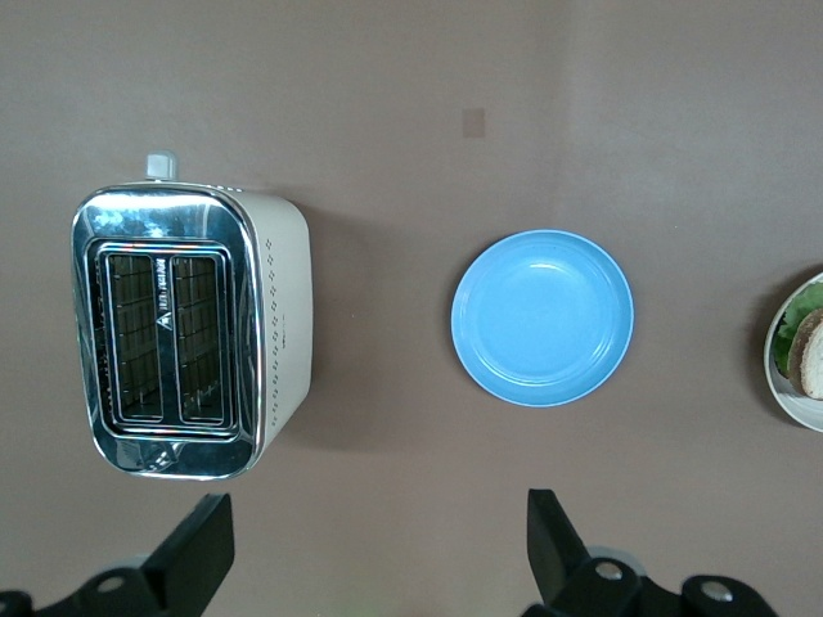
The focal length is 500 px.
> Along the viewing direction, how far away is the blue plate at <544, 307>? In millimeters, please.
The blue plate at <544, 307> has a depth from the camera of 559 mm.
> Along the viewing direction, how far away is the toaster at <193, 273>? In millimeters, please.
The toaster at <193, 273> has a depth from the camera of 412 mm.
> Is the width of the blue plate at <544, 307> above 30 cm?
nope
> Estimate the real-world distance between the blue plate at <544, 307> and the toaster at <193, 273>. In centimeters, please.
The toaster at <193, 273> lies at a distance from the blue plate at <544, 307> of about 36.1 cm.
